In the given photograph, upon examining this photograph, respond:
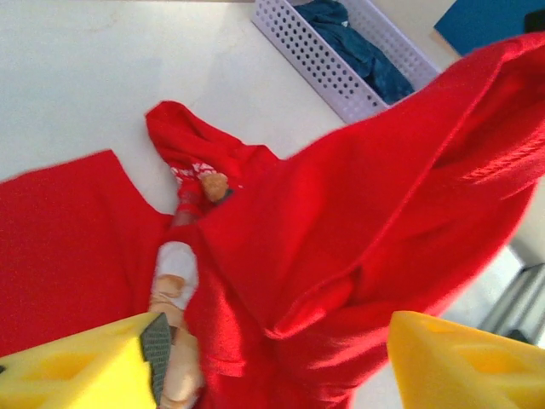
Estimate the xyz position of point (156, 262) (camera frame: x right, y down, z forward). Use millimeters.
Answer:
(-113, 57, 324)

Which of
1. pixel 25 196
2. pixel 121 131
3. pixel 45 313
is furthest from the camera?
pixel 121 131

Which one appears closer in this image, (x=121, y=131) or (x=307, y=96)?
(x=121, y=131)

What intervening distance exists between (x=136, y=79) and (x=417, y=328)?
47.9cm

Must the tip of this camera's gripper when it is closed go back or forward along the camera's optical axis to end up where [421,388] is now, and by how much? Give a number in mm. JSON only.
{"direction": "back", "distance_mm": 19}

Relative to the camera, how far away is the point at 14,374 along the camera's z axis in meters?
0.06

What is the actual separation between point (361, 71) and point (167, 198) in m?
0.46

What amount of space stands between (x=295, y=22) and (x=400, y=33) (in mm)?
261

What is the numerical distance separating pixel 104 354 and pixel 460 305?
0.54 metres

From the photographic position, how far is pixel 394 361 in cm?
9.1

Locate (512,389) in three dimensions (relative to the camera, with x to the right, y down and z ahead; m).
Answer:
(0.041, 0.032, 0.057)

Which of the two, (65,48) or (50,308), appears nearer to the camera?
(50,308)

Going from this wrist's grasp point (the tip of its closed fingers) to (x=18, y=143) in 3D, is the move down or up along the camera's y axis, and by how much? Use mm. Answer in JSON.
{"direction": "up", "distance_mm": 98}

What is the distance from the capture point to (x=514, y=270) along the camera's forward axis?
1.937 feet

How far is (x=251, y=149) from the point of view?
0.43m

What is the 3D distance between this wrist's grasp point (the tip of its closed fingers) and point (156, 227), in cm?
27.9

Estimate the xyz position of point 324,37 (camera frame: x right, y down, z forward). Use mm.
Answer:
(94, -302, 607)

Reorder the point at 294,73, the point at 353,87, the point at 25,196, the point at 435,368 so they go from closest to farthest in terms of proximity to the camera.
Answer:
the point at 435,368 < the point at 25,196 < the point at 353,87 < the point at 294,73

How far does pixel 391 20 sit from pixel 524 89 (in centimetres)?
70.7

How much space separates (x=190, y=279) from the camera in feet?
1.08

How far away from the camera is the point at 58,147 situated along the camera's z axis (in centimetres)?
36.3

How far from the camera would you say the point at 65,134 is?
37.5 cm

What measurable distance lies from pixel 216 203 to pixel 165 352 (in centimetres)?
27.7

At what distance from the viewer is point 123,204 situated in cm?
34.9

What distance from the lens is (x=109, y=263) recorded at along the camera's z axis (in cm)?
31.9

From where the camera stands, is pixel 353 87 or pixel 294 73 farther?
pixel 294 73

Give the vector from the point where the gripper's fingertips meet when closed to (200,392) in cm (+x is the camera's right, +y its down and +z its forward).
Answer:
(-5.2, 9.7, 13.9)
